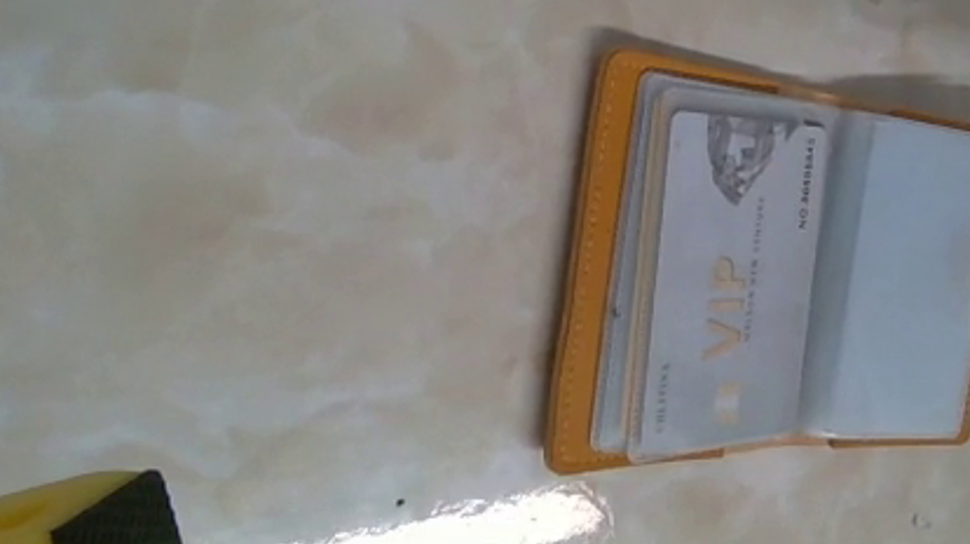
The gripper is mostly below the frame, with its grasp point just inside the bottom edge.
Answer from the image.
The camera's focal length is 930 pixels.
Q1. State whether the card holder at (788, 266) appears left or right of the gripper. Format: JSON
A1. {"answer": "right"}

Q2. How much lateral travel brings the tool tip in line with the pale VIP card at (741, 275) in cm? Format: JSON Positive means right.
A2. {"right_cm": 3.0}

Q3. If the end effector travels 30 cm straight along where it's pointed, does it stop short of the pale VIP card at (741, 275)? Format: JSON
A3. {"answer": false}

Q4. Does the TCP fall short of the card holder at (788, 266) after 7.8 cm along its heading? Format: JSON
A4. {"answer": true}

